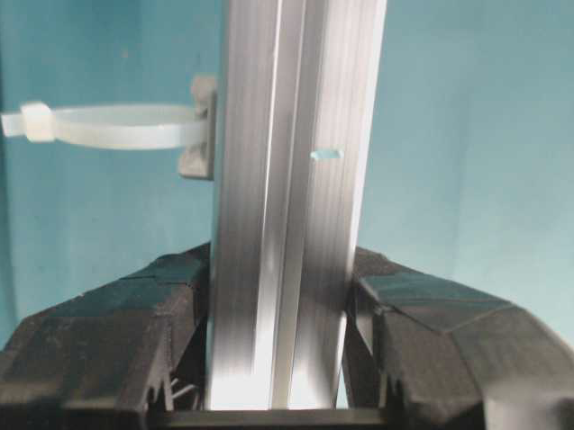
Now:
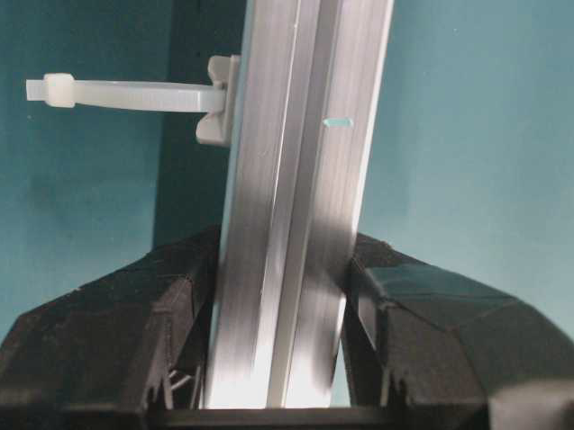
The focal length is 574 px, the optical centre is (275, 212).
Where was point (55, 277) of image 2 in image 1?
[166, 226]
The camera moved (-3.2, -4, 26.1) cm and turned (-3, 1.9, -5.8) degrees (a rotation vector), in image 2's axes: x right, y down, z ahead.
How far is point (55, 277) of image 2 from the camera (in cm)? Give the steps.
In image 1: (166, 226)
Lens distortion: small
Corrected for the turn = (166, 226) rotated by (3, -1.9, 5.8) degrees = (147, 184)
Parallax in y = 184 − 277 = -93 px
Pixels from centre = 184 − 212 = -28 px
Depth = (focal length × move down − pixels from centre × move ahead) / parallax = (574 × (-4) − (-28) × 26.1) / (-93) = (-2296 − (-730.8)) / (-93) = -1565.2 / (-93) = 16.8 cm
